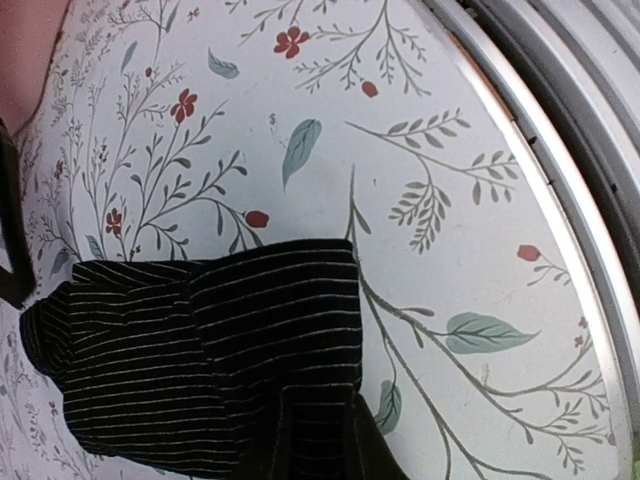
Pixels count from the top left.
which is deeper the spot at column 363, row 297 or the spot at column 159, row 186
The spot at column 159, row 186
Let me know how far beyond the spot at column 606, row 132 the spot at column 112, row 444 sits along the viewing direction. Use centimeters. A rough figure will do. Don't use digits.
Three centimetres
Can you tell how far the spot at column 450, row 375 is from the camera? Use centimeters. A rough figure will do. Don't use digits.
Eleven centimetres
